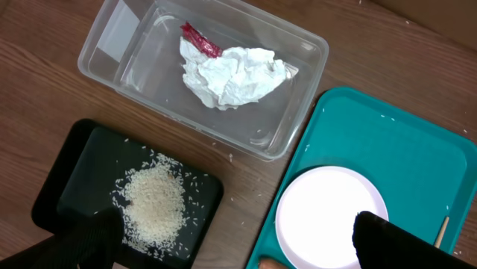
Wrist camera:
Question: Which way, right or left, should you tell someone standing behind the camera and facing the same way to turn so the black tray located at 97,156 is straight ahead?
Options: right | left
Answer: left

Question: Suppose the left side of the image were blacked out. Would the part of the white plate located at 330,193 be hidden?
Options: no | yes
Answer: no

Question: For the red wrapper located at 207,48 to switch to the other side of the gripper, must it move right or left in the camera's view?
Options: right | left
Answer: right

